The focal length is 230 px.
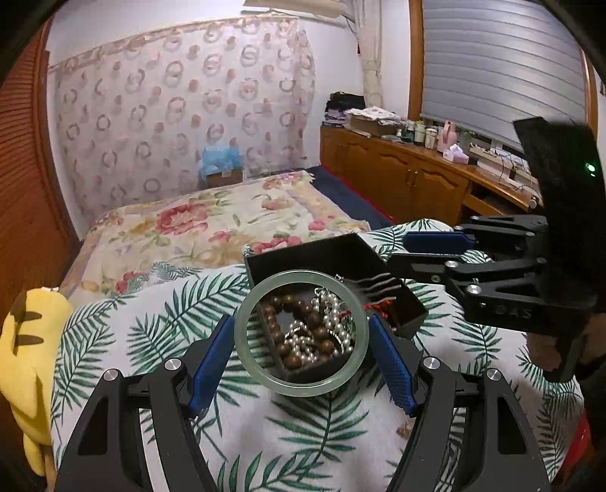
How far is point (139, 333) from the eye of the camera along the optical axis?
0.674 feet

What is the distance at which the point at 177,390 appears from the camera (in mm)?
62

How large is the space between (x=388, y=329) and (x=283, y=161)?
215.1 centimetres

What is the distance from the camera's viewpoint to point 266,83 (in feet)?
5.092

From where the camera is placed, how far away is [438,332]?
0.216 meters

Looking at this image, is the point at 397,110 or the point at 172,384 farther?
the point at 397,110

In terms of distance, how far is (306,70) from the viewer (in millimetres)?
1593

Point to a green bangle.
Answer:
(301, 333)

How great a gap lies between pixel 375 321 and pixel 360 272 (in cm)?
15.6

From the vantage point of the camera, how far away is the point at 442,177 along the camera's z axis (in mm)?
1122

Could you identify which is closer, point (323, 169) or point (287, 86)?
point (323, 169)

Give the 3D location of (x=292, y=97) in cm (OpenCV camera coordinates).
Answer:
(-9.0, -141.3, 170.4)

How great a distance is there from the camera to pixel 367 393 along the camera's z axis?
172 millimetres

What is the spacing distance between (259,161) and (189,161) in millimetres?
622

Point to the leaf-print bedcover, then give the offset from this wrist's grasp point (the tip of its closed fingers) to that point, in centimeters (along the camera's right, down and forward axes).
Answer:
(303, 435), offset (0.1, 10.5, 1.3)

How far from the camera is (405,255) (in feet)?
0.475

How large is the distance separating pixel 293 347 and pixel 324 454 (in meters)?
0.098

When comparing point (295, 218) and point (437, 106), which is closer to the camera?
point (295, 218)

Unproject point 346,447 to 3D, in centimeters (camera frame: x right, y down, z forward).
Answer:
(3.4, 14.8, 13.4)
